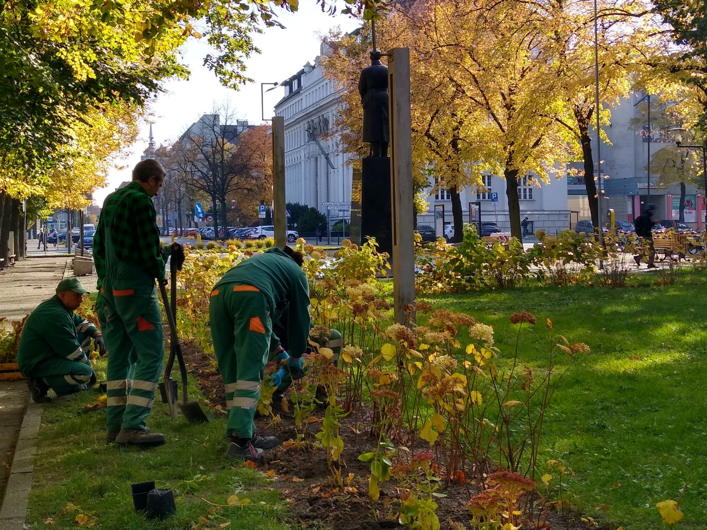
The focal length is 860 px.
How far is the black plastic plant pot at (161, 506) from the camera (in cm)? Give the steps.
Endpoints: (162, 488), (162, 520)
Actual span ~ 16.2 cm
Span in pixels = 520 - 488 = 32 px
Depth = focal length * actual span / span in pixels = 860 * 16.2 / 32 = 435.4 cm
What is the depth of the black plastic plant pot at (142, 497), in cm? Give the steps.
Endpoints: (142, 482), (142, 510)
Actual span ~ 14.9 cm
Span in pixels = 510 - 482 = 28 px
Depth = focal length * actual span / span in pixels = 860 * 14.9 / 28 = 457.6 cm
